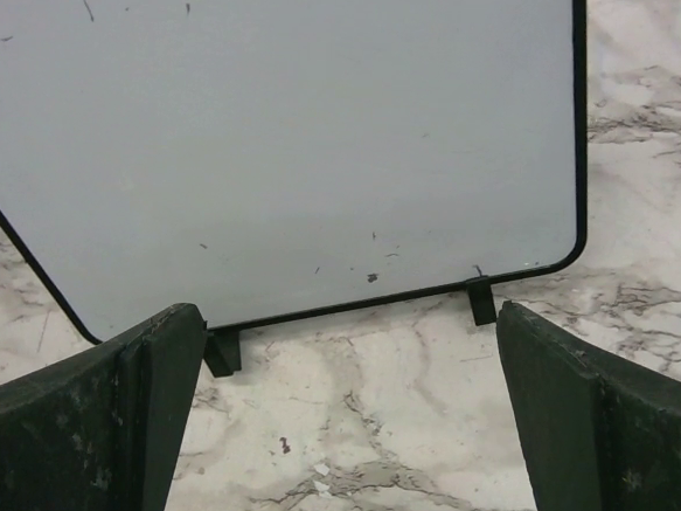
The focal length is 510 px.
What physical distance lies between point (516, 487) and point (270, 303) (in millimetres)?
168

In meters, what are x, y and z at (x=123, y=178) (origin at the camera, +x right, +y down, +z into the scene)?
(-0.107, -0.038, 0.255)

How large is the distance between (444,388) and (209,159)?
0.180 meters

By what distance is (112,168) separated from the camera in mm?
252

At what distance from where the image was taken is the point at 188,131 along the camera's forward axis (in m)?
0.240

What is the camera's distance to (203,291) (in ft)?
0.962

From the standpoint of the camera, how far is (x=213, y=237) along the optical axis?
27.3 cm

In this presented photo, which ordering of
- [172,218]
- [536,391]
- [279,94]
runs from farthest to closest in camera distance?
[172,218], [279,94], [536,391]

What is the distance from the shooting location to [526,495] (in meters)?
0.263

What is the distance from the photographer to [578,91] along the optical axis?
0.219m

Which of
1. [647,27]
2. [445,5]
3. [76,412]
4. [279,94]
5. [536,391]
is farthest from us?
[647,27]

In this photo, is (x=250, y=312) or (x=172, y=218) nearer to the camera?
(x=172, y=218)

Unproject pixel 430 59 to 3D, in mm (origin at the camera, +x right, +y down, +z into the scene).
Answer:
(39, -84, 215)

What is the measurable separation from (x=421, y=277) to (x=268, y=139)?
0.111 meters

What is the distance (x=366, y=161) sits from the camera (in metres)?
0.244

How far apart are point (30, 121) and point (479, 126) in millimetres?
208

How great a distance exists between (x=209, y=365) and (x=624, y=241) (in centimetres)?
25.9

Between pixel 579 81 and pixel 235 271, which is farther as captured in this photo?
pixel 235 271

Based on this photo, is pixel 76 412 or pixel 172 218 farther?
pixel 172 218

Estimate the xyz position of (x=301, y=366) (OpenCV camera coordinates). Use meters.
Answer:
(-0.023, 0.068, 0.315)

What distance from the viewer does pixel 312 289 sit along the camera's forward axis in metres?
0.290

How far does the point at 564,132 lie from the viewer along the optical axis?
23.0 centimetres

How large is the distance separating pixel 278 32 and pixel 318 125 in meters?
0.043
